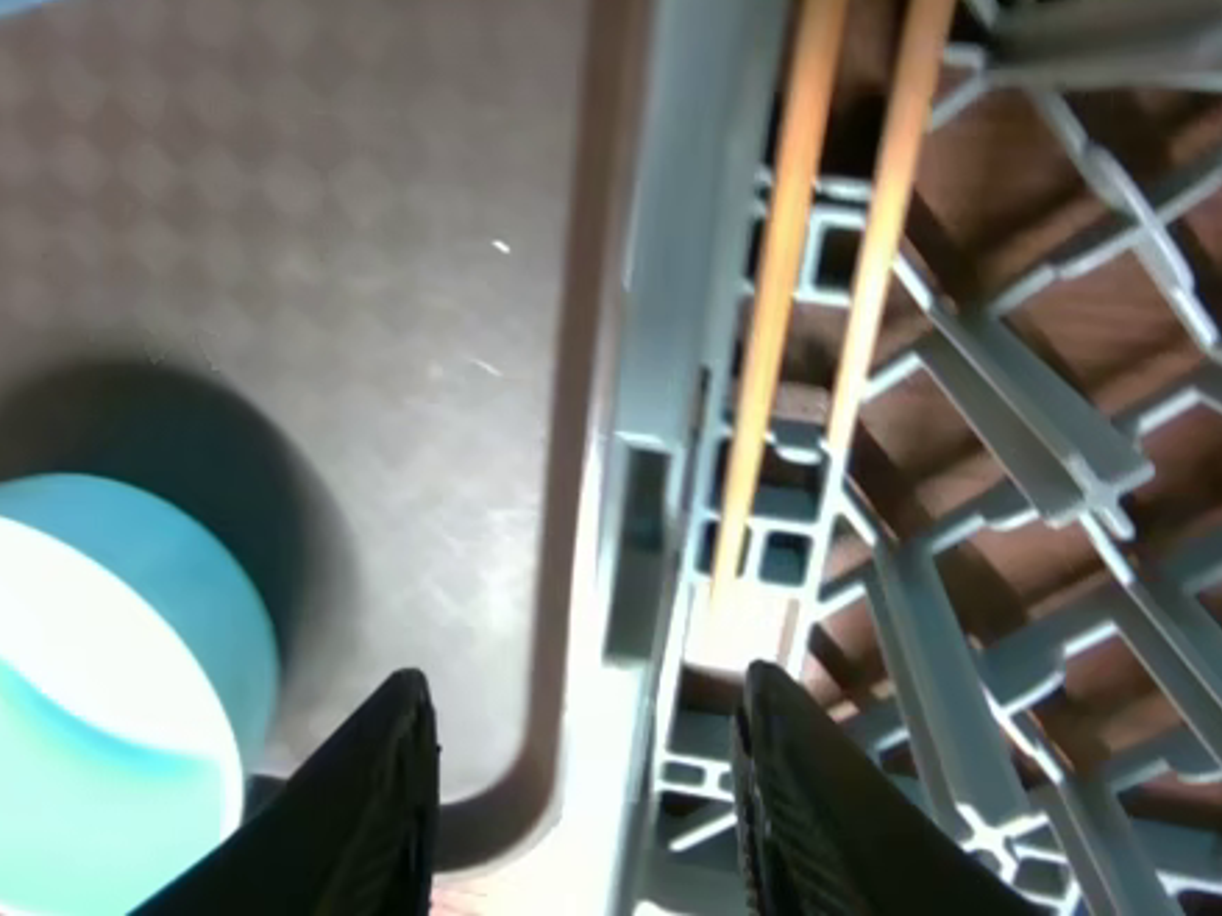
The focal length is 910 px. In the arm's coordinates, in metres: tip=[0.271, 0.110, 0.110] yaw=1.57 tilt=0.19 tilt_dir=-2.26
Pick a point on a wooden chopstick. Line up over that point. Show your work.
Wooden chopstick: at (894, 196)
Spot straight below the gripper: (649, 405)
Error right in the image ≈ 0.046 m
Error up in the image ≈ 0.050 m
Image right, in the arm's axes = (cos(yaw), sin(yaw)) = (cos(1.57), sin(1.57)) = (0.001, 1.000)
Image up, in the arm's axes = (-sin(yaw), cos(yaw)) = (-1.000, 0.001)
Move = error right · image right + error up · image up = 0.046 · (0.001, 1.000) + 0.050 · (-1.000, 0.001) = (-0.050, 0.046) m
Target = tip + move = (0.271, 0.110) + (-0.050, 0.046) = (0.221, 0.156) m
Distance to move = √((-0.050)² + 0.046²) = 0.068 m
Already lined up (within 0.02 m)? 0.068 ≥ 0.02, so no
